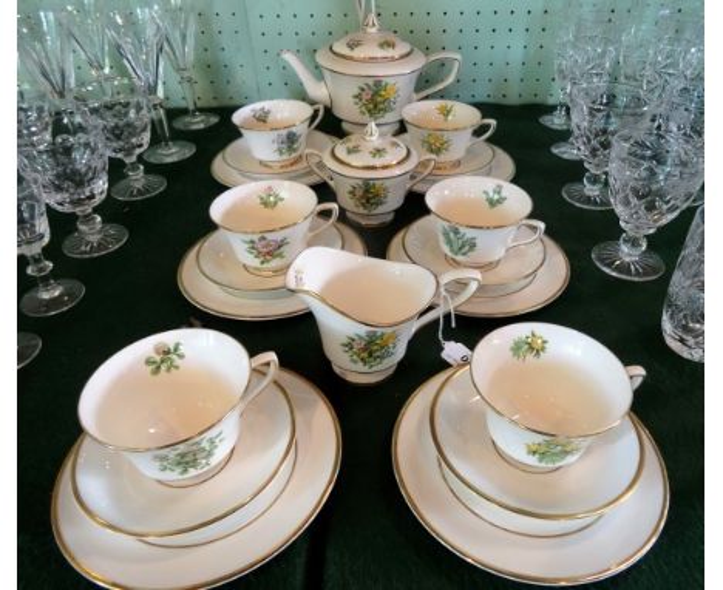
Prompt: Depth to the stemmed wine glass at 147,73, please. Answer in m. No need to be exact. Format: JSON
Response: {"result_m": 0.85}

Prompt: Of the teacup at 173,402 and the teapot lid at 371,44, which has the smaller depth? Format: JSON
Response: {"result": "teacup"}

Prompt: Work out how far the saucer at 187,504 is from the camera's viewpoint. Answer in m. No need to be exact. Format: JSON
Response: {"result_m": 0.49}

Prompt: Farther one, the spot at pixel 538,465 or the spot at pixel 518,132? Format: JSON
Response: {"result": "spot at pixel 518,132"}

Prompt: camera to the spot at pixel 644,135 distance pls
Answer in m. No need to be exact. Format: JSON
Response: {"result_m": 0.67}

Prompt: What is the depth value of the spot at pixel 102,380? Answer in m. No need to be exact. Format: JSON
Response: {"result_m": 0.50}

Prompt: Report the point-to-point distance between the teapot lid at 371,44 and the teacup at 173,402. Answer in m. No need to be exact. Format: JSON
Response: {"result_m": 0.44}

